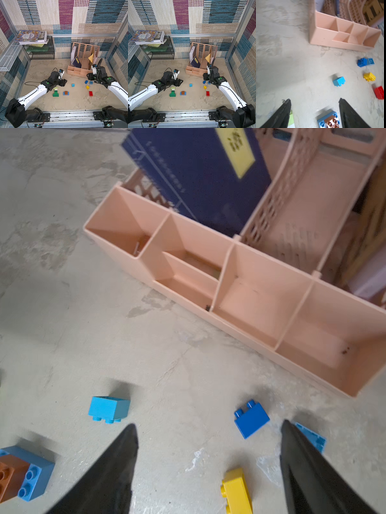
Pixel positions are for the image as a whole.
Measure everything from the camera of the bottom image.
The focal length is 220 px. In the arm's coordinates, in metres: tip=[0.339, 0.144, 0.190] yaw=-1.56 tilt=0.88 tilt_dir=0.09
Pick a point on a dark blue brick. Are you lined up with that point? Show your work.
Dark blue brick: at (251, 419)
Going straight down, the gripper lands at: (224, 429)
Offset right in the picture ≈ 0.029 m
Offset up in the picture ≈ 0.010 m
Picture right, in the arm's axes = (cos(yaw), sin(yaw)) = (cos(-1.56), sin(-1.56)) = (0.011, -1.000)
Picture up, in the arm's axes = (-sin(yaw), cos(yaw)) = (1.000, 0.011)
Move = offset right × picture right + offset up × picture up = 0.029 × (0.011, -1.000) + 0.010 × (1.000, 0.011) = (0.010, -0.029) m
New position = tip + move = (0.339, 0.144) + (0.010, -0.029) = (0.349, 0.115) m
Length of the move = √(0.010² + (-0.029)²) = 0.031 m
Lined up (within 0.02 m)? 0.031 ≥ 0.02, so no
